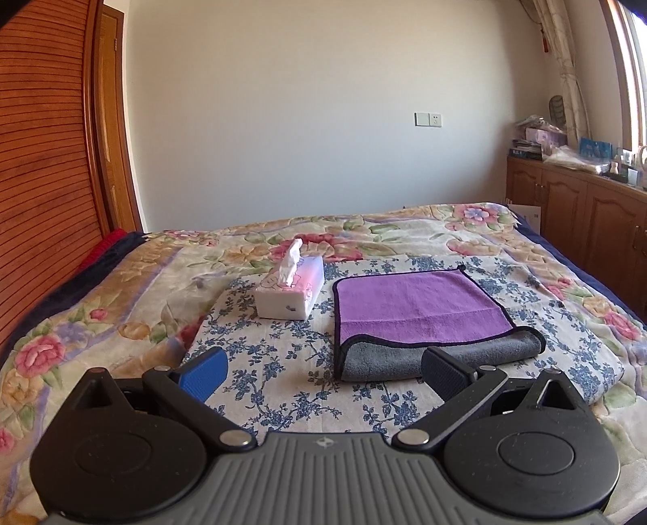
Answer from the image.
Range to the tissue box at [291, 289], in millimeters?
About 481mm
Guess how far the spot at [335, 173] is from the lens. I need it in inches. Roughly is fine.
About 68in
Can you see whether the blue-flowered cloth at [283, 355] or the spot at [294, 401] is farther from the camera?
The blue-flowered cloth at [283, 355]
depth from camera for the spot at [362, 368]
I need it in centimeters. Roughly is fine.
About 34cm
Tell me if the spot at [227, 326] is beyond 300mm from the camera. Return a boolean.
True
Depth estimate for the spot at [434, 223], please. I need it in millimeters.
About 966mm
